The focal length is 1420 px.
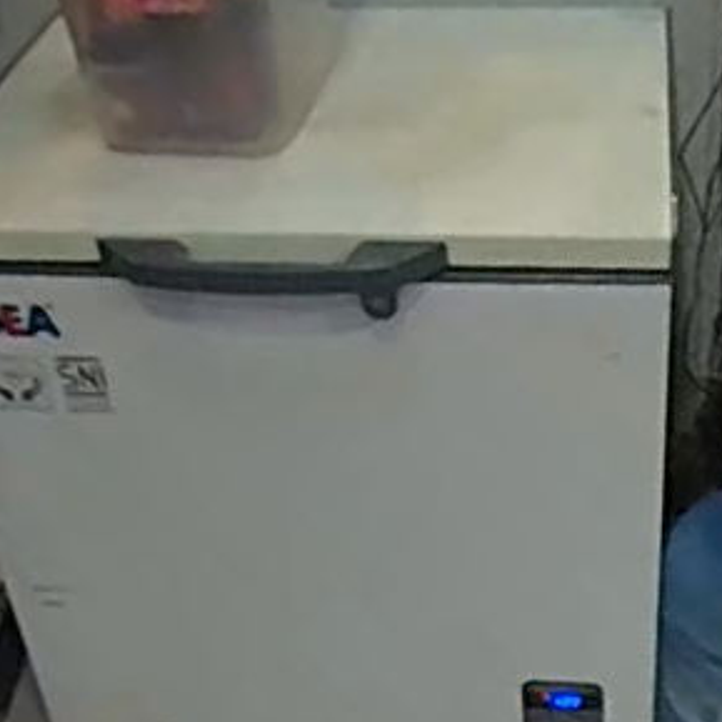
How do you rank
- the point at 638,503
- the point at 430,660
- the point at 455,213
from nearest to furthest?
the point at 455,213, the point at 638,503, the point at 430,660

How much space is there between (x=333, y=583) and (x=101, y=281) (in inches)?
23.46

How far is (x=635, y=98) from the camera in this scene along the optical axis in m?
1.51

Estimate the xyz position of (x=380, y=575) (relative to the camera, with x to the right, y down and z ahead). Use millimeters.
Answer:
(27, 282, 1873)

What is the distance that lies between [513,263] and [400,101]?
309mm

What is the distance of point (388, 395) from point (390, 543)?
0.30m

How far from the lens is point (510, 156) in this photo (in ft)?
4.97

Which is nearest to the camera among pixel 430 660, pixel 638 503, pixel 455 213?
pixel 455 213

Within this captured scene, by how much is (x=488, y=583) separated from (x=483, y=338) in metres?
0.42

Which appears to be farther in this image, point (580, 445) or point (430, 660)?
point (430, 660)

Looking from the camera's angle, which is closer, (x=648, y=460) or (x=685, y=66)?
(x=648, y=460)

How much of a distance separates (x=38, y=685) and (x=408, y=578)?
1.852 feet

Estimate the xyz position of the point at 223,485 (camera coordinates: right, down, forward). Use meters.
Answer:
(-0.170, 0.156, 1.801)

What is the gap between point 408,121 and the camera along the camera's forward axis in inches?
62.52

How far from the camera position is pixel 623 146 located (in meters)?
1.46

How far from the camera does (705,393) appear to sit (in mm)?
2117

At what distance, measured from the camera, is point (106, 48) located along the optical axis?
59.95 inches

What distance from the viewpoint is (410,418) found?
160.0cm

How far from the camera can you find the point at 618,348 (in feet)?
4.79

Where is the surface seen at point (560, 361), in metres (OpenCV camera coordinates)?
(0.212, 0.000, 1.490)

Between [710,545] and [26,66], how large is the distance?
1.09m

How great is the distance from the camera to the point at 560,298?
4.676ft

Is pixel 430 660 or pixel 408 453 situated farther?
pixel 430 660
